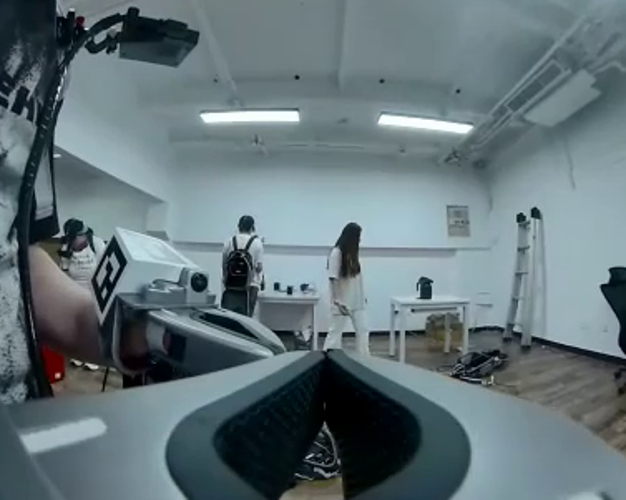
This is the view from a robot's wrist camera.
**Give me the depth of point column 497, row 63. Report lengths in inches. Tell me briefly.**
Point column 497, row 63 has a depth from the camera of 80.0 inches.

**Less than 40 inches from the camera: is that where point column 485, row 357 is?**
no

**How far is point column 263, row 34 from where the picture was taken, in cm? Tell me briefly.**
The camera sees point column 263, row 34 at a depth of 211.3 centimeters.

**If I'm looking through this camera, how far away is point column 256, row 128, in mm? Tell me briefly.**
The distance from the camera to point column 256, row 128 is 3680 millimeters.

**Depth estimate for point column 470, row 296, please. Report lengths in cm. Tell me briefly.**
Seen from the camera, point column 470, row 296 lies at a depth of 385.3 centimeters.

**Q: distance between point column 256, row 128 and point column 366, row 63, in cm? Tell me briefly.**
Straight-line distance, point column 256, row 128 to point column 366, row 63: 197.2 centimeters.

